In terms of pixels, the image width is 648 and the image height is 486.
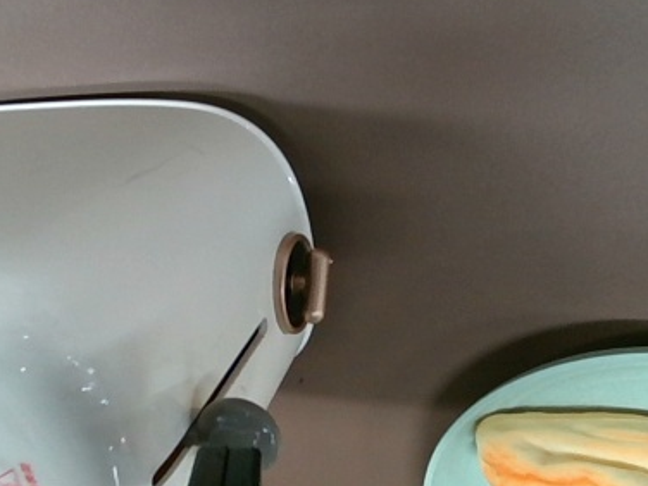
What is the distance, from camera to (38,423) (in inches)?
6.14

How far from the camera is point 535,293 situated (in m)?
0.282

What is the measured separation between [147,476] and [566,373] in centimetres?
18.0

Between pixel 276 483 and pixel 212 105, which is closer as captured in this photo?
pixel 212 105

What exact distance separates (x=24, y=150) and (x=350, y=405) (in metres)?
0.198

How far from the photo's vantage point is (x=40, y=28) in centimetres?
28.8

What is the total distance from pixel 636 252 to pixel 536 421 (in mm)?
85

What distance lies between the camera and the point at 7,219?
17.8cm

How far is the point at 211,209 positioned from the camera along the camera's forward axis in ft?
0.714

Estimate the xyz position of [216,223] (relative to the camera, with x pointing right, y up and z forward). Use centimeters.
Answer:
(-3.6, 0.6, 21.7)

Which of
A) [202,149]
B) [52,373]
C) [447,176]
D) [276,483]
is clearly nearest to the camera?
[52,373]

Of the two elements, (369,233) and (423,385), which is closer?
(369,233)

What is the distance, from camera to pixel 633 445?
0.277 meters

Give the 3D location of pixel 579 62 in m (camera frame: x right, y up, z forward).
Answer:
(0.089, 0.063, 0.238)

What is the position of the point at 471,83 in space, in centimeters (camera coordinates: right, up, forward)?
(5.4, 5.9, 25.0)

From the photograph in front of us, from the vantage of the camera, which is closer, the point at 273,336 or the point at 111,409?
the point at 111,409

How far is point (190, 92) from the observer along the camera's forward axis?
0.282 m

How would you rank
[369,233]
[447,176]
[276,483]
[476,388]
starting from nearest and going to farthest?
[447,176] < [369,233] < [476,388] < [276,483]

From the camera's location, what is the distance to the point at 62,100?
0.988ft

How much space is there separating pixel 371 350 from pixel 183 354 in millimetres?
148

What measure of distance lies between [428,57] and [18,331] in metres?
0.173

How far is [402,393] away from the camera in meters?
0.325

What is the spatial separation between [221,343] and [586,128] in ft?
0.500
